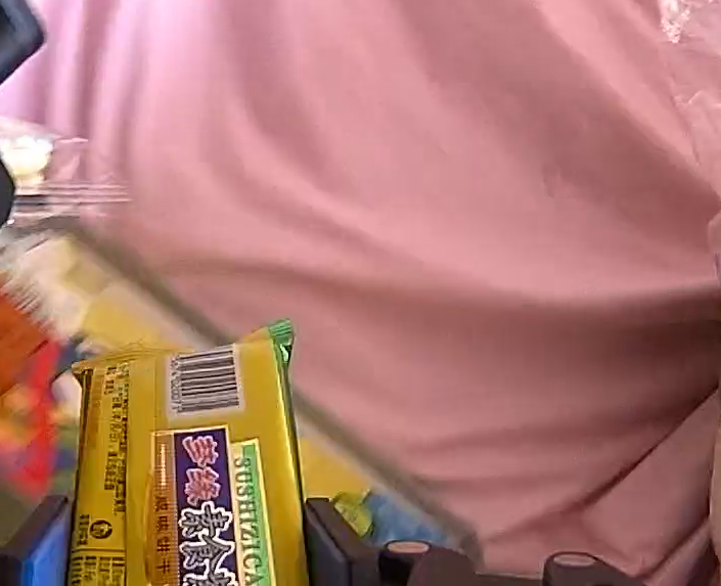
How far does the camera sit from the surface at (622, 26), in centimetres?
53.4cm
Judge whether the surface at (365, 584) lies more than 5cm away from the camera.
yes
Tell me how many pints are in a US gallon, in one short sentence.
There are eight pints in a US gallon.
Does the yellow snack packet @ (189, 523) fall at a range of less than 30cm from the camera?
yes
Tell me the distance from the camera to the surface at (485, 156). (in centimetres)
52.5cm
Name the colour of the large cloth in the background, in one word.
Pink
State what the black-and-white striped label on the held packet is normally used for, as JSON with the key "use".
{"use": "scanning to identify the product"}
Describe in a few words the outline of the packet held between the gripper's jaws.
Roughly rectangular
